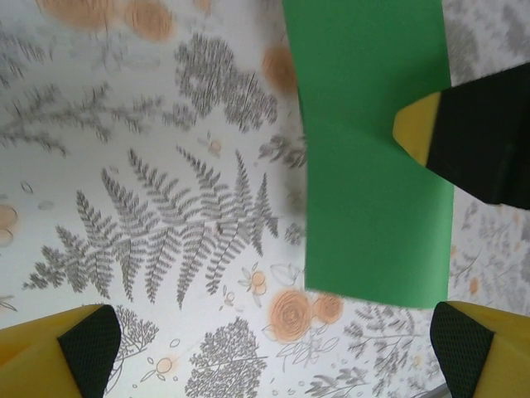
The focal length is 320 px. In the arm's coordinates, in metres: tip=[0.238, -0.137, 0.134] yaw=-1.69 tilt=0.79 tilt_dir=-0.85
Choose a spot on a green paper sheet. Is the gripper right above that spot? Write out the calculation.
Green paper sheet: at (368, 57)
Spot straight below the gripper: (158, 275)
Gap right in the picture ≈ 0.098 m
Gap up in the picture ≈ 0.129 m
Picture right, in the arm's axes = (cos(yaw), sin(yaw)) = (cos(-1.69), sin(-1.69)) = (-0.119, -0.993)
Picture up, in the arm's axes = (-sin(yaw), cos(yaw)) = (0.993, -0.119)
Move = gap right × picture right + gap up × picture up = 0.098 × (-0.119, -0.993) + 0.129 × (0.993, -0.119) = (0.116, -0.113) m
Target = tip + move = (0.238, -0.137) + (0.116, -0.113) = (0.354, -0.250) m
Length of the move = √(0.116² + (-0.113)²) = 0.162 m
Lined up (within 0.02 m)? 0.162 ≥ 0.02, so no
